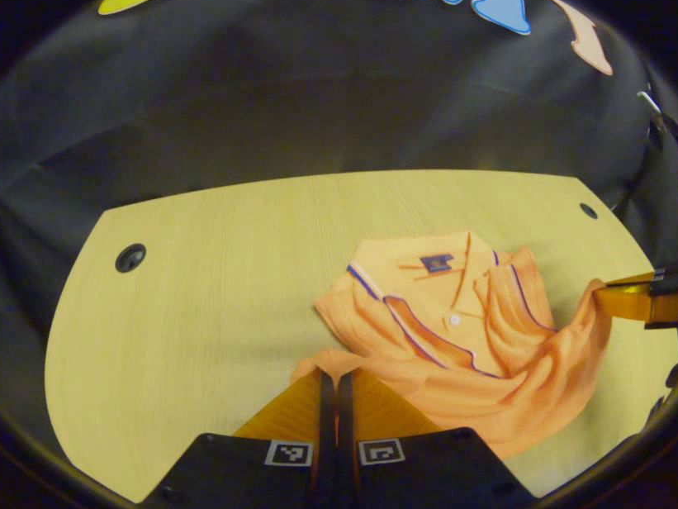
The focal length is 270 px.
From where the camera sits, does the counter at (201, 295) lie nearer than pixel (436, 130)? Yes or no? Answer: yes
